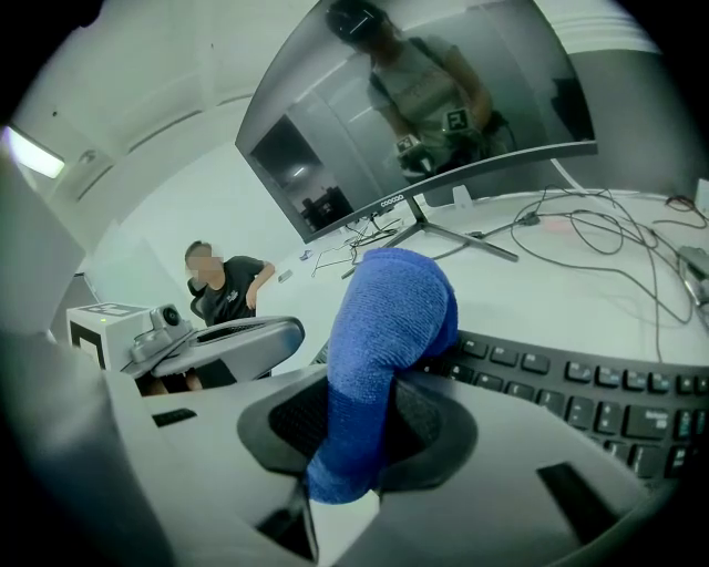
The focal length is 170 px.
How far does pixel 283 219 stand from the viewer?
202.9 centimetres

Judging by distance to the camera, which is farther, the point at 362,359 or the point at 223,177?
the point at 223,177

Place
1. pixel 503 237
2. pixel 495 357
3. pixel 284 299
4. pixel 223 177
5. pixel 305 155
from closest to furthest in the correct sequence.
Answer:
pixel 495 357 < pixel 503 237 < pixel 305 155 < pixel 284 299 < pixel 223 177

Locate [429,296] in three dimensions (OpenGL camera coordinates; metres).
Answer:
(0.036, -0.007, -0.080)

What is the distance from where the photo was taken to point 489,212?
0.891 ft

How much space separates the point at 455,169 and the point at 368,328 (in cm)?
23.9

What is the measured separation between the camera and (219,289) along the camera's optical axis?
0.88m

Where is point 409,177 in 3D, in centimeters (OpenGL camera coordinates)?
(7.9, 15.9, -22.2)

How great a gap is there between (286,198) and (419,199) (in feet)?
1.58

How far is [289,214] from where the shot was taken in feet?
1.37

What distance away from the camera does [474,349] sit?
0.10 meters

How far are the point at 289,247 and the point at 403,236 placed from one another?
81.45 inches

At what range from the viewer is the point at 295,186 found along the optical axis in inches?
13.44

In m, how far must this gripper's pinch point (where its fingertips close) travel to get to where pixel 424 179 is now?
0.25

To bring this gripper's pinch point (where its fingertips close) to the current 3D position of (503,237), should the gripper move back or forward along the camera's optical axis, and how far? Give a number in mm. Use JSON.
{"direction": "forward", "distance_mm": 88}

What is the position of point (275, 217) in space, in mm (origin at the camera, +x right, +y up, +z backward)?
(-1072, 856, -1974)

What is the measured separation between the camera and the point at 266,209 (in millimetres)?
1903

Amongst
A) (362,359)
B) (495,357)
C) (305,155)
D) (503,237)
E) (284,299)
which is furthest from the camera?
(284,299)

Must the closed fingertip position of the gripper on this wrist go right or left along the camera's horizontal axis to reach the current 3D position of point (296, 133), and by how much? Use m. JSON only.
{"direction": "left", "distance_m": 0.109}

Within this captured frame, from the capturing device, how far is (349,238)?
0.68m

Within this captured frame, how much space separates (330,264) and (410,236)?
27.7cm

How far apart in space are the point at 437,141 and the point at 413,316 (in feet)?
0.77

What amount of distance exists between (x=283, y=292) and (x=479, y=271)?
60.1 cm

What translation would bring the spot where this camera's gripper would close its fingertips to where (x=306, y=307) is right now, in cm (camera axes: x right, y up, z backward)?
(-11.2, -0.4, -27.2)

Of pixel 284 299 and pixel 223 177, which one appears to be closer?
pixel 284 299

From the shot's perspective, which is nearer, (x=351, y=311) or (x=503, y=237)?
(x=351, y=311)

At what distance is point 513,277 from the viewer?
14.5 cm
